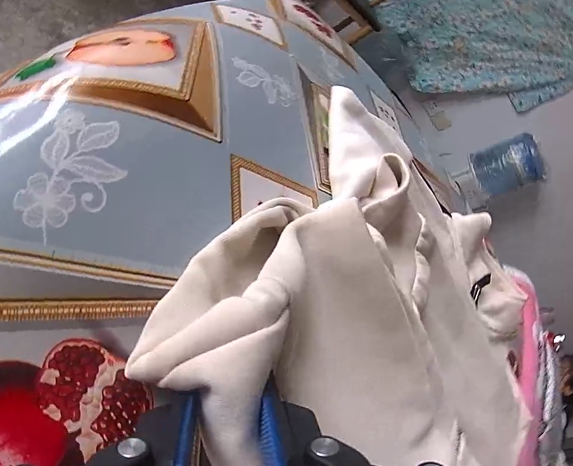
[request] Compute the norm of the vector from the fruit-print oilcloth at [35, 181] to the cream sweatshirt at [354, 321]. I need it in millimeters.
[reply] 140 millimetres.
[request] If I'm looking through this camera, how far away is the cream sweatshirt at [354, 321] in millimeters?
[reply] 152 millimetres.
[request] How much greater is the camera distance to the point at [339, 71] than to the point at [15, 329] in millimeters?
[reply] 264 millimetres.
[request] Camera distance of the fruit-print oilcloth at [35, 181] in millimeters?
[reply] 101 millimetres.
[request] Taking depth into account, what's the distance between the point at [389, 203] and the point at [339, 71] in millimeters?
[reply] 188 millimetres.
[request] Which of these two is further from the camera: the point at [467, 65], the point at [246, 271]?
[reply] The point at [467, 65].
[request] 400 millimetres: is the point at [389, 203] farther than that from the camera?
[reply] No.
